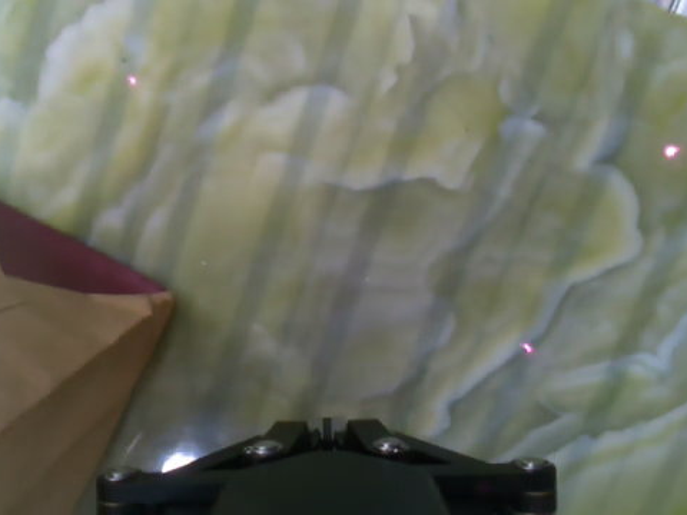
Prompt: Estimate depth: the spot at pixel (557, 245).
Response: The camera is 11 inches from the spot at pixel (557, 245).

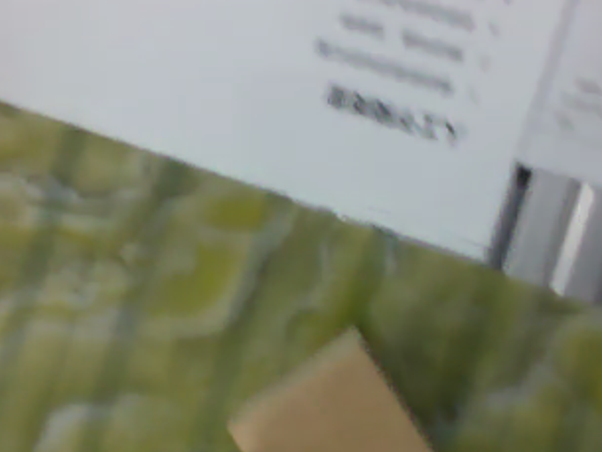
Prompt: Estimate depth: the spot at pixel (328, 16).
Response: The camera is 13 inches from the spot at pixel (328, 16).

